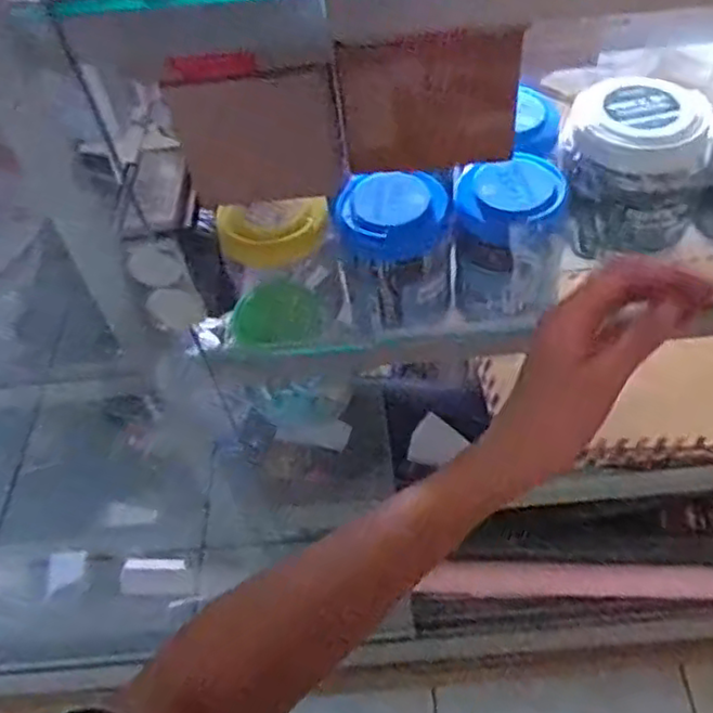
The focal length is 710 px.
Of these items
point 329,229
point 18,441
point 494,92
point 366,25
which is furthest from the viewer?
point 18,441

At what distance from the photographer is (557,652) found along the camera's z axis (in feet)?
2.788

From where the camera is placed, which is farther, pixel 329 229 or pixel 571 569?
pixel 571 569

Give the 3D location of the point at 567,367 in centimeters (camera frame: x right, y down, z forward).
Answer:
(10.1, 0.4, 33.7)

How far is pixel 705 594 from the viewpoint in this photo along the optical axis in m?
0.772

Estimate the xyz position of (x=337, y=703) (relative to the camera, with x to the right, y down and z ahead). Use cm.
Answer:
(-1.8, 39.3, 89.6)

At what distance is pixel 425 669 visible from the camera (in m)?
0.862

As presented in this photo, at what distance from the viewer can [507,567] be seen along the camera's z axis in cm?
78.3

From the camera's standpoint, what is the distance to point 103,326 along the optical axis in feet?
2.316

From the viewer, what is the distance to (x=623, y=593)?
31.01 inches

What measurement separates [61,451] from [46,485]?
3.9 cm

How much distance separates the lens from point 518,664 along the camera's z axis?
2.806ft

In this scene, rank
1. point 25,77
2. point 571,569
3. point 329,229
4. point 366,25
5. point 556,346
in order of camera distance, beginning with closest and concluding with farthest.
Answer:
point 556,346 → point 366,25 → point 25,77 → point 329,229 → point 571,569

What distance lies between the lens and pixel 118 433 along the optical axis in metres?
0.769

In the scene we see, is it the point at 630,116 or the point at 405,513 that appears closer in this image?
the point at 405,513

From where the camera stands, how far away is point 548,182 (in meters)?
0.561

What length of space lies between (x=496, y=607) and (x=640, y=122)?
519mm

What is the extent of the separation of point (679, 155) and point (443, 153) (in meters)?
0.258

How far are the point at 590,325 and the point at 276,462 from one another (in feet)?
1.782

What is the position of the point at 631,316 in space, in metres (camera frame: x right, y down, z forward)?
(0.129, -0.020, 0.327)

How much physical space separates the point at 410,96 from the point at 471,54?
4.9 cm

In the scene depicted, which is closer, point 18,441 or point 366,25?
point 366,25

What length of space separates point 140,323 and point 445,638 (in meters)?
0.464
